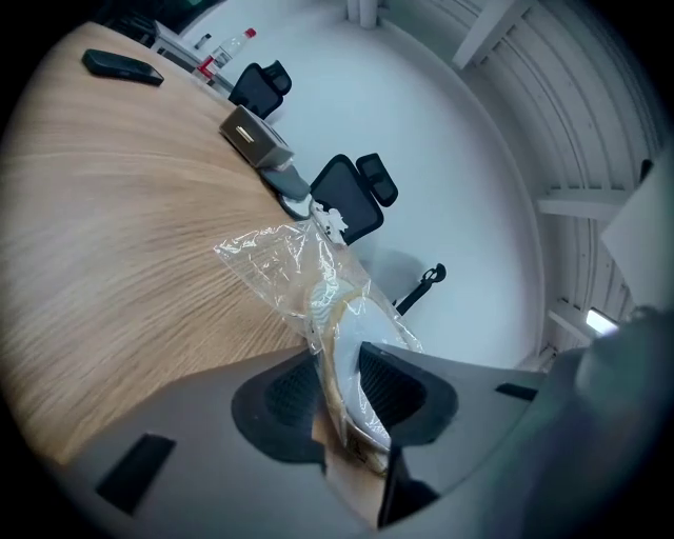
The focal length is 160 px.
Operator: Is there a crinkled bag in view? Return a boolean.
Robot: true
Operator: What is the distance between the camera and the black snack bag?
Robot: I don't see a black snack bag.
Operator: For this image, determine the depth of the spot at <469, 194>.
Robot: 120.7 centimeters
